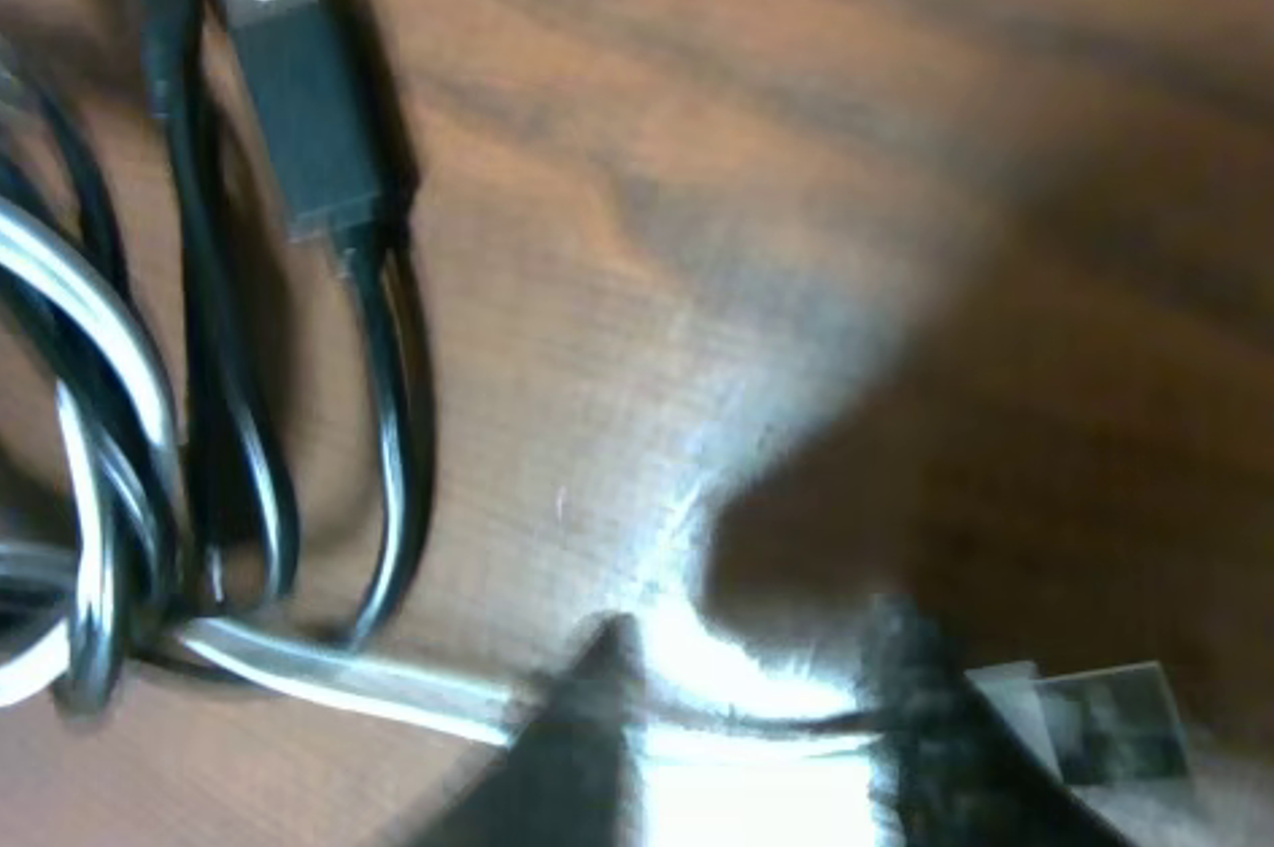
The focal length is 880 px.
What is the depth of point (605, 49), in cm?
10.0
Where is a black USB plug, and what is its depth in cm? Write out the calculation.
Position in the image: (303, 76)
Edge pixels: (249, 89), (355, 56)
Apparent span = √((355 − 249)² + (89 − 56)²) = 111 px
True span ≈ 1.5 cm
Distance from the camera = focal length × true span ÷ apparent span = 880 × 1.5 ÷ 111 = 11.9 cm
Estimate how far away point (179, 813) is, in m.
0.16
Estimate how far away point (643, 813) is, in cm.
11.7
